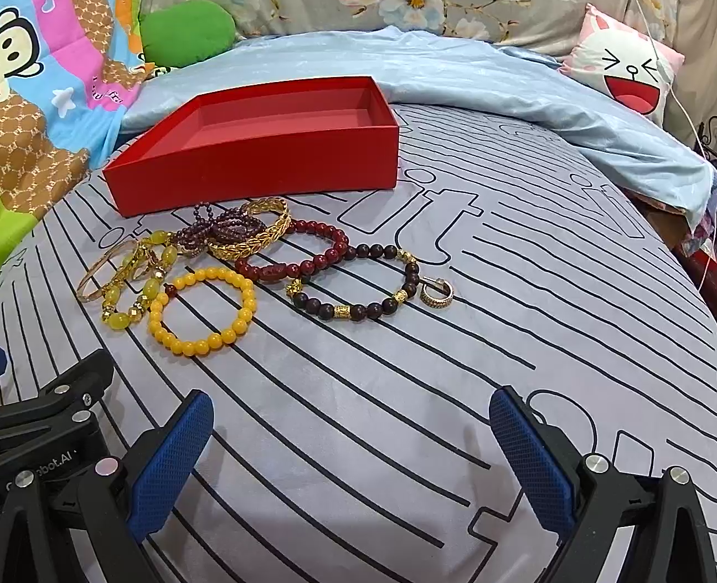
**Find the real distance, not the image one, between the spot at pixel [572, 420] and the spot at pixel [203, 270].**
Roughly 21.3 cm.

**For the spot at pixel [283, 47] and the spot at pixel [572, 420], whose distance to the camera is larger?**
The spot at pixel [283, 47].

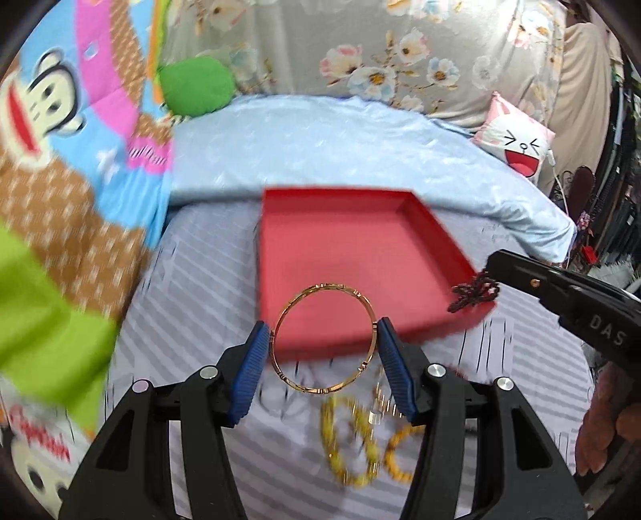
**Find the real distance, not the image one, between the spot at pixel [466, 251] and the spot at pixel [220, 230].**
Roughly 38.4 cm.

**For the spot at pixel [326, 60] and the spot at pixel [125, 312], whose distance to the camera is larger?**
The spot at pixel [326, 60].

